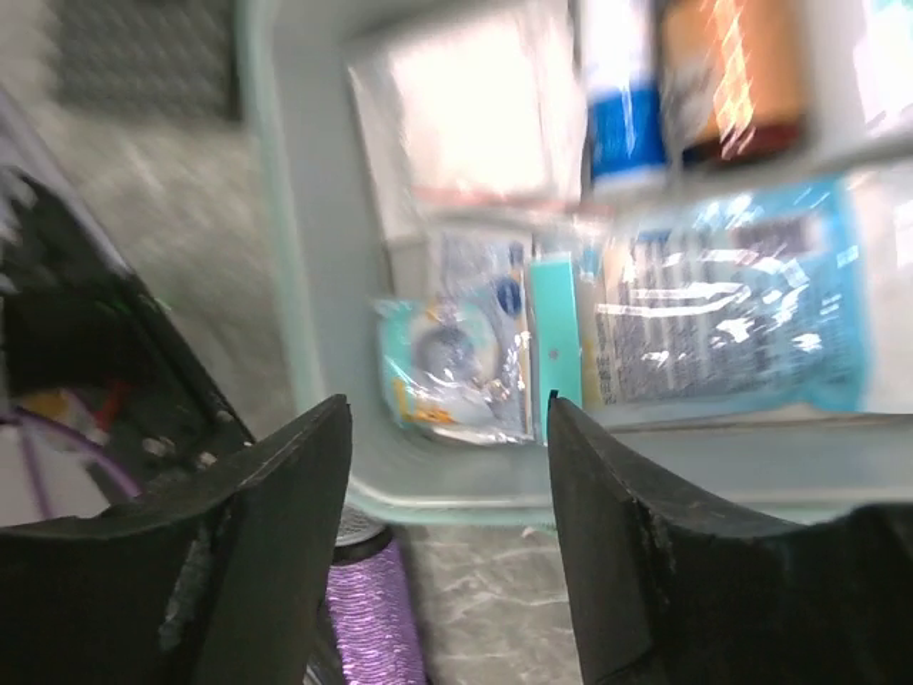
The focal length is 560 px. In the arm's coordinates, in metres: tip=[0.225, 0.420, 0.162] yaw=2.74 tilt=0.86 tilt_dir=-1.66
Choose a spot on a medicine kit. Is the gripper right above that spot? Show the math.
Medicine kit: at (702, 284)
Spot straight below the gripper: (532, 369)
Gap right in the picture ≈ 0.067 m
Gap up in the picture ≈ 0.035 m
Picture right, in the arm's axes = (cos(yaw), sin(yaw)) = (cos(2.74), sin(2.74)) = (-0.920, 0.391)
Picture up, in the arm's axes = (-sin(yaw), cos(yaw)) = (-0.391, -0.920)
Move = gap right × picture right + gap up × picture up = 0.067 × (-0.920, 0.391) + 0.035 × (-0.391, -0.920) = (-0.075, -0.006) m
Target = tip + move = (0.225, 0.420) + (-0.075, -0.006) = (0.150, 0.414) m
Length of the move = √((-0.075)² + (-0.006)²) = 0.075 m
Lined up (within 0.02 m)? 0.075 ≥ 0.02, so no
